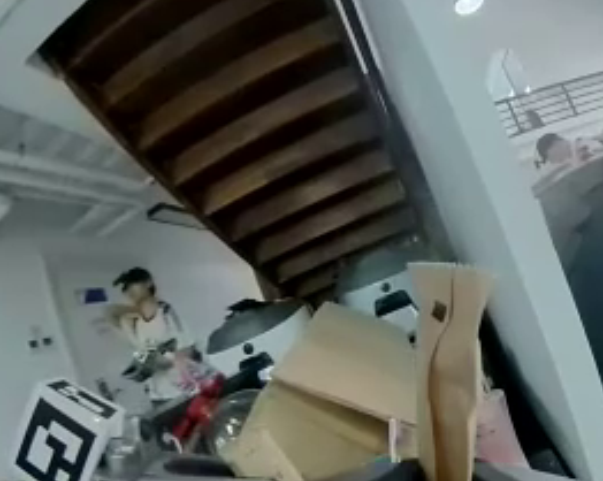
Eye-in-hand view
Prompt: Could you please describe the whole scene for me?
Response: The tilted view shows a cluttered group of items, including an open cardboard box, a brown paper packet, something red and a white cube with a black marker pattern. Behind them are white walls, the underside of a wooden staircase and a person in a light top and dark headwear. Part of a railing can be seen at the upper right.

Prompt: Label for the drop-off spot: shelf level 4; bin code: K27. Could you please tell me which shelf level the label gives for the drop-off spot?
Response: The label gives shelf level 4.

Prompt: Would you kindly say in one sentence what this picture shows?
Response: It shows a tilted indoor view of assorted items, including cardboard and a brown paper packet, with a wooden staircase overhead and a person in the background.

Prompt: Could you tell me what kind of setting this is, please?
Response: It is an indoor space with white walls, beneath a wooden staircase.

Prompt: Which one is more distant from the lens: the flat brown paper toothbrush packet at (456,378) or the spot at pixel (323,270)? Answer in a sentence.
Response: For the flat brown paper toothbrush packet at (456,378) versus the spot at pixel (323,270), the deeper object is the spot at pixel (323,270).

